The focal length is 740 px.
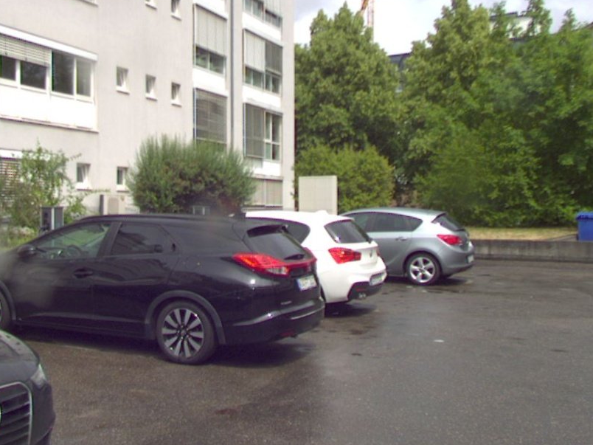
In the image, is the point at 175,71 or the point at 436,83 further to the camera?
the point at 436,83

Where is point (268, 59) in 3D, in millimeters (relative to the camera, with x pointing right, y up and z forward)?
(-1315, 7281, 33981)

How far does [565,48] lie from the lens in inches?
1167

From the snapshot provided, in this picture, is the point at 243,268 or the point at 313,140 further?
the point at 313,140

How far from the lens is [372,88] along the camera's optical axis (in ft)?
147

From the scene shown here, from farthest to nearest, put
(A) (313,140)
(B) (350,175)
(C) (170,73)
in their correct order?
(A) (313,140), (B) (350,175), (C) (170,73)

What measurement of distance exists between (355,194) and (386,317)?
63.0 ft

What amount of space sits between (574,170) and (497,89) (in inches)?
156

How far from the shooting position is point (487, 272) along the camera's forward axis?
19075 millimetres

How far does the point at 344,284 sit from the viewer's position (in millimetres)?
10137

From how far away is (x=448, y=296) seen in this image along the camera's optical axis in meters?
13.8

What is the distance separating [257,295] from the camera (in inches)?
278

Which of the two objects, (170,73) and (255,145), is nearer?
(170,73)

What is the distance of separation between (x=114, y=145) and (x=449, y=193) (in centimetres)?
1323

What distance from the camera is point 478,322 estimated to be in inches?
418

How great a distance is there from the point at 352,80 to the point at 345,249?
35.1 m

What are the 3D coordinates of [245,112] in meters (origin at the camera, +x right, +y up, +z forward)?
(-2.22, 4.53, 31.15)

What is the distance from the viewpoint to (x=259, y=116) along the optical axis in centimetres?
3285

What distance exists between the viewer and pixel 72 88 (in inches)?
807

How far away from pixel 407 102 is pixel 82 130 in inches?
1371

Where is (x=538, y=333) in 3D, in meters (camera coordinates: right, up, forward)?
(2.89, -1.31, 9.65)

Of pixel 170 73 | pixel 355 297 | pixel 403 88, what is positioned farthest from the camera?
pixel 403 88

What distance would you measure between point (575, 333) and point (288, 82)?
27680mm
